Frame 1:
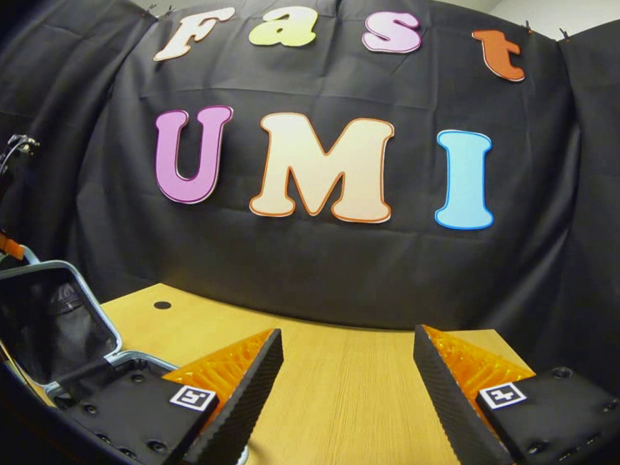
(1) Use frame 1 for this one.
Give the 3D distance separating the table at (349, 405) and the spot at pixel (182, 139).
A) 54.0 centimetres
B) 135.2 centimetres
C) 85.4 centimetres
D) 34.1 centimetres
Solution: C)
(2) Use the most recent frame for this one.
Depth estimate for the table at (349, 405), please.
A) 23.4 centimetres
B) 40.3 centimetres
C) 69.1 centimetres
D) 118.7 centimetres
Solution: B)
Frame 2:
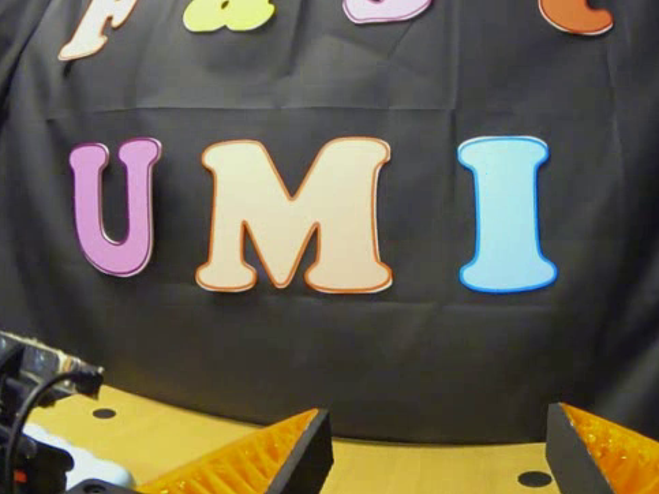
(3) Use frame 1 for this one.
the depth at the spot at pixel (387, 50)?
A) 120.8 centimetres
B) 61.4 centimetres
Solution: B)
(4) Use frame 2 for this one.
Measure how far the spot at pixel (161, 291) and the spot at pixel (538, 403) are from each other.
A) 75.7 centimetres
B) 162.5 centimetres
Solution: A)
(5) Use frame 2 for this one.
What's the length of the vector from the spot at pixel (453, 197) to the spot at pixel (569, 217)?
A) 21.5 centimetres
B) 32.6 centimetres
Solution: A)
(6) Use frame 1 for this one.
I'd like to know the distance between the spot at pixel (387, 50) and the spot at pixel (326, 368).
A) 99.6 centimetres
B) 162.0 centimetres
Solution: A)
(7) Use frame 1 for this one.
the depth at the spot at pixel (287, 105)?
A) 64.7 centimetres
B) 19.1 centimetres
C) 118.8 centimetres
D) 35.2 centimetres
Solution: A)
